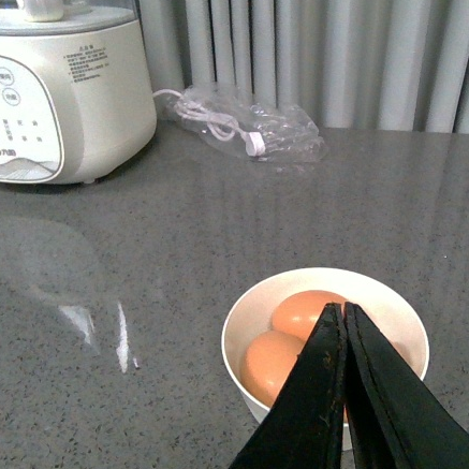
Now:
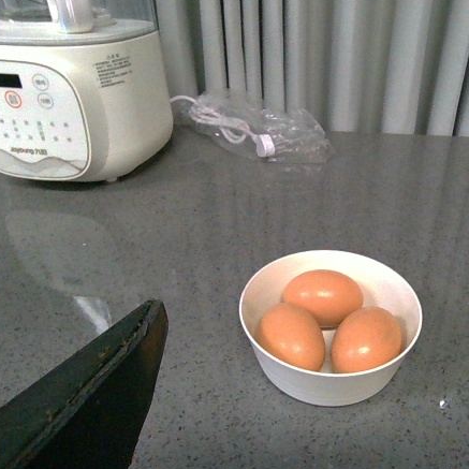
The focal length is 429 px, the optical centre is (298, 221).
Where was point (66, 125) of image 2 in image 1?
[35, 123]
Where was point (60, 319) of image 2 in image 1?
[23, 345]
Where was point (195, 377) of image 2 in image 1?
[173, 415]
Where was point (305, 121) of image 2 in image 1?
[297, 118]
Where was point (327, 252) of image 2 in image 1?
[321, 270]
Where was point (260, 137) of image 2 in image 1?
[249, 135]
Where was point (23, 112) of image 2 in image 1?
out of view
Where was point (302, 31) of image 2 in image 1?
[294, 21]
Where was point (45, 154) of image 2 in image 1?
[13, 154]
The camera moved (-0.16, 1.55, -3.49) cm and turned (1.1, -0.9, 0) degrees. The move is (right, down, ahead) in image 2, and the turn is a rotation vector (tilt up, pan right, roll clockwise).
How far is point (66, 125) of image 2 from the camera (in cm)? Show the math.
Same point in image 1: (35, 123)
Lens distortion: small
Without the rotation = (35, 123) rotated by (-1.1, 0.9, 0) degrees = (45, 133)
Disparity in x = 45 − 66 = -21 px
Pixels from centre = 45 − 298 = -253 px
Depth = (focal length × move right − pixels from centre × move ahead) / disparity = (429 × (-0.16) − (-253) × (-3.49)) / (-21) = (-68.64 − 882.97) / (-21) = -951.61 / (-21) = 45.3 cm
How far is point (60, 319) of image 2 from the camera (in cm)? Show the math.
Same point in image 1: (23, 345)
Lens distortion: small
Without the rotation = (23, 345) rotated by (-1.1, 0.9, 0) degrees = (31, 353)
Disparity in y = 353 − 319 = 34 px
Pixels from centre = 353 − 221 = 132 px
Depth = (focal length × move down − pixels from centre × move ahead) / disparity = (429 × 1.55 − 132 × (-3.49)) / 34 = (664.95 − (-460.68)) / 34 = 1125.63 / 34 = 33.1 cm
